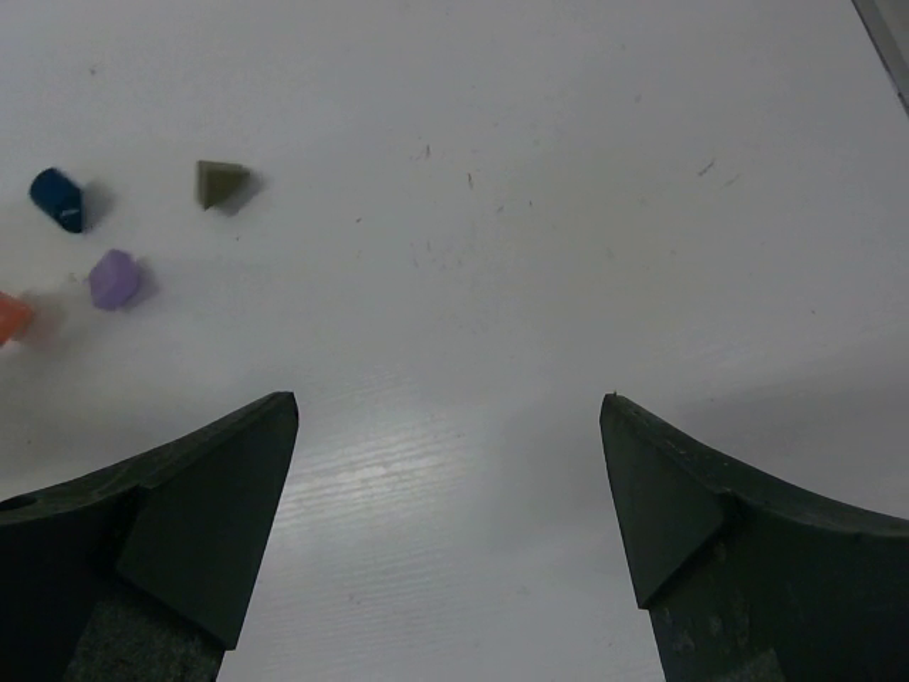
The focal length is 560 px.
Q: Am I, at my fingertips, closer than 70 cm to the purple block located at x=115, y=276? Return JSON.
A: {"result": true}
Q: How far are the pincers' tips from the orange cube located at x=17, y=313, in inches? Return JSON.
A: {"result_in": 15.2}
